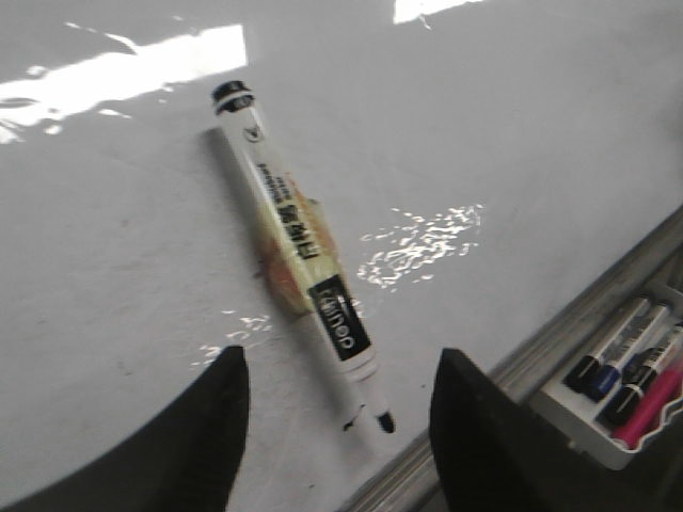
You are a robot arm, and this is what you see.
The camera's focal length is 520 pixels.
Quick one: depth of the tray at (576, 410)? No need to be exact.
41 cm
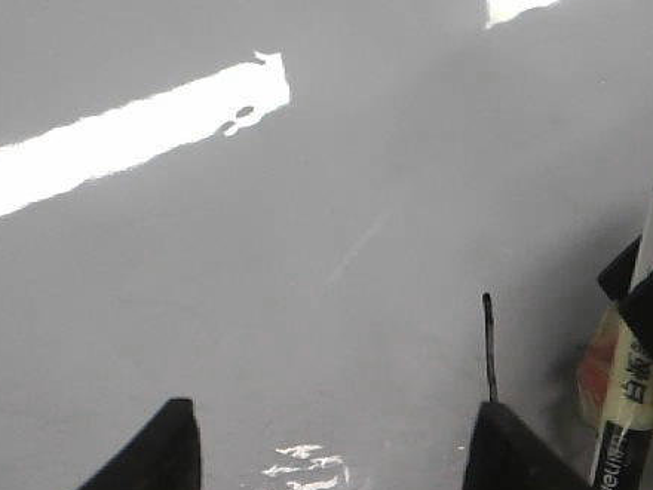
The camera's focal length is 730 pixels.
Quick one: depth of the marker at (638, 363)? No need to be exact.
22 cm
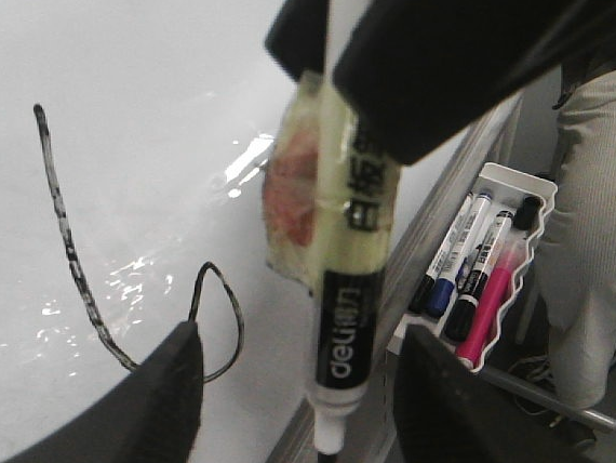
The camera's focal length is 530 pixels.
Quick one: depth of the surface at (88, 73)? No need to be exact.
19 cm
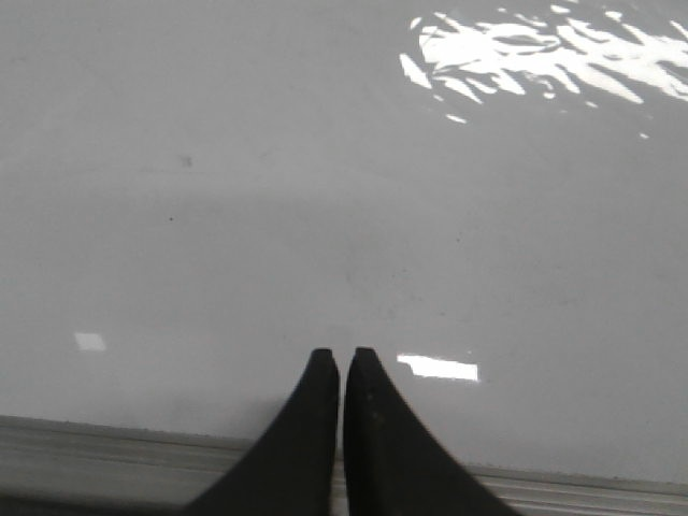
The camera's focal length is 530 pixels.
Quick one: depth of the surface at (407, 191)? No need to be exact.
15 cm
